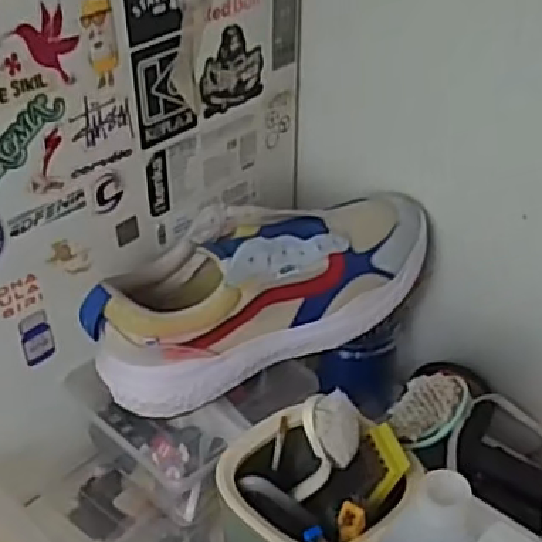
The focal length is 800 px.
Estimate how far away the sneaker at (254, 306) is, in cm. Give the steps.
Edge pixels: (94, 359), (427, 213)
True span across the line of sight ~ 28.9 cm
Span in pixels = sqrt((427 - 94)**2 + (359 - 213)**2) = 364 px
Depth = focal length * true span / span in pixels = 800 * 28.9 / 364 = 63.5 cm
